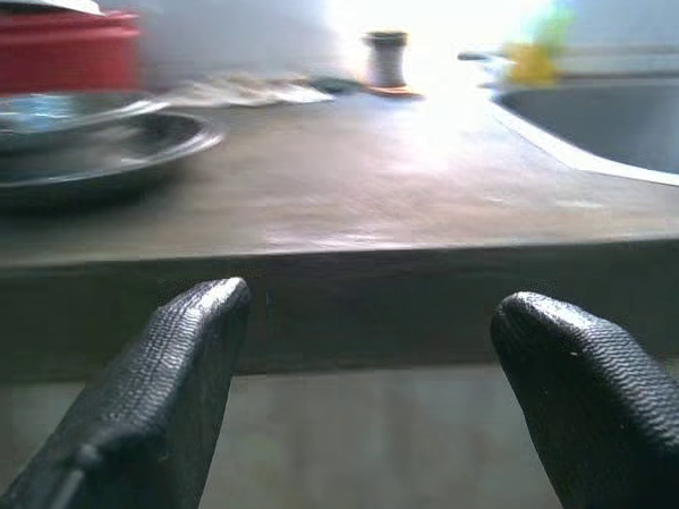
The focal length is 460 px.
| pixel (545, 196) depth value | 262 mm |
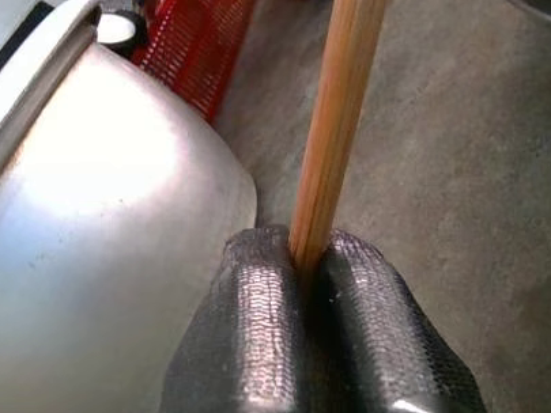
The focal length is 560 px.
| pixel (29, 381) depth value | 200 mm |
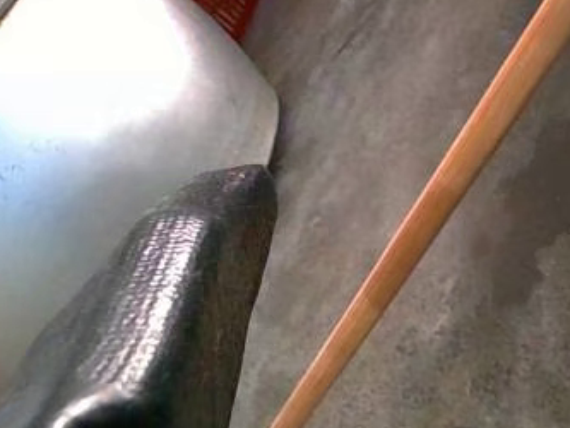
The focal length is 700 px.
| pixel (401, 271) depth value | 134 mm |
